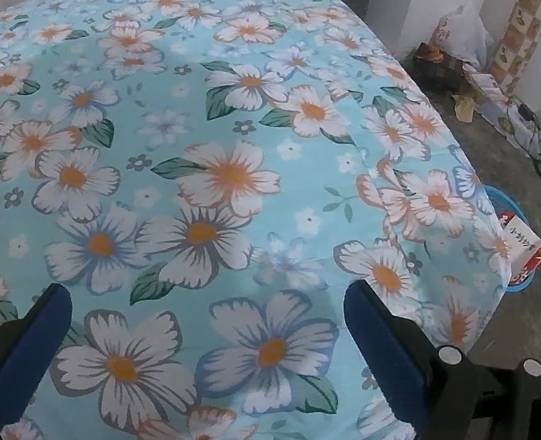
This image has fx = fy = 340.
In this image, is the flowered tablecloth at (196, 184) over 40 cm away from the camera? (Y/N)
N
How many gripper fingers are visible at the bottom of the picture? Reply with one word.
Two
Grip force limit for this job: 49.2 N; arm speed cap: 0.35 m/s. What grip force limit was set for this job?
The grip force limit is 49.2 N.
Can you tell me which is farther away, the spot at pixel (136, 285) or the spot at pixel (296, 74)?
spot at pixel (296, 74)
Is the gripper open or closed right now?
The gripper is open.
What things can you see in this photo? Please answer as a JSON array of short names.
["flowered tablecloth", "gripper fingers", "blue container", "red and white item", "clear plastic bag"]
